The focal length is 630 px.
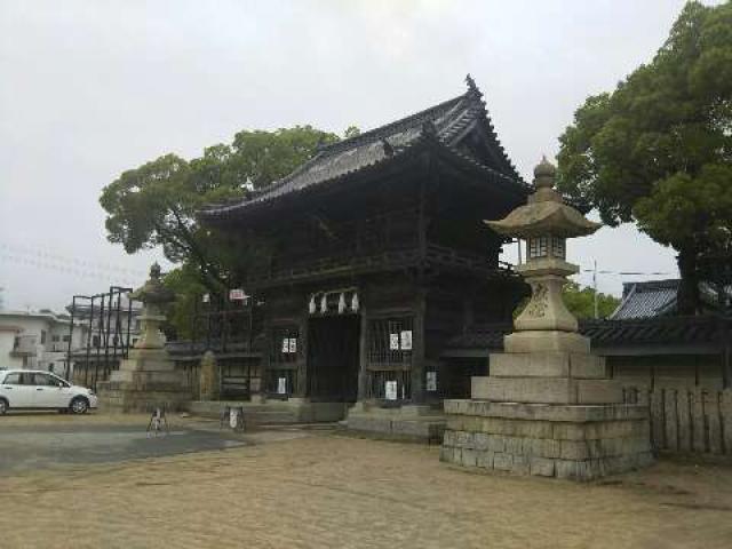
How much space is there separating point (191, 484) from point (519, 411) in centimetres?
589

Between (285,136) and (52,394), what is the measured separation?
1760 centimetres

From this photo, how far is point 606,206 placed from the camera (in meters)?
17.9

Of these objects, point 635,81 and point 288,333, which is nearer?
point 635,81

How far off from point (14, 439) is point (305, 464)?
25.8 feet

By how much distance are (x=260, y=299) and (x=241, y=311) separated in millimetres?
2282

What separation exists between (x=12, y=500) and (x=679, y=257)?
1579cm

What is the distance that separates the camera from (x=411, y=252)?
18.9 meters

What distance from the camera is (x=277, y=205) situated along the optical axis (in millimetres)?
22703

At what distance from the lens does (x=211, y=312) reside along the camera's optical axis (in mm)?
31375

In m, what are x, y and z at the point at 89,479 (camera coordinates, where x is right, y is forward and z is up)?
(-4.51, 10.34, -3.35)

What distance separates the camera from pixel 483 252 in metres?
22.9

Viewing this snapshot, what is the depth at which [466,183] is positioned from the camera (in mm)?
19844

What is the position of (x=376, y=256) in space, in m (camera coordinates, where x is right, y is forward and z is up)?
(0.34, 19.89, 0.56)

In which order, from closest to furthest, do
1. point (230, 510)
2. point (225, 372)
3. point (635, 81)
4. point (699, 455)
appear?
point (230, 510) → point (699, 455) → point (635, 81) → point (225, 372)

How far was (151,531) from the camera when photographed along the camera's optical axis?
688cm

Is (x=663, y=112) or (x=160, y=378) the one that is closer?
(x=663, y=112)

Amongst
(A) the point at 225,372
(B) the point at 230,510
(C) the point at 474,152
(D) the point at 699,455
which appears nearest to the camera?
(B) the point at 230,510

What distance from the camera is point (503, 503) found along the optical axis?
9008 mm

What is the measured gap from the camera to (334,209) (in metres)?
22.5

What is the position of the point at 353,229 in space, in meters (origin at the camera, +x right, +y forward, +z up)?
(-0.42, 22.28, 1.59)

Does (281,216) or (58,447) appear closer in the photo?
(58,447)

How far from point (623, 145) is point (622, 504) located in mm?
9286
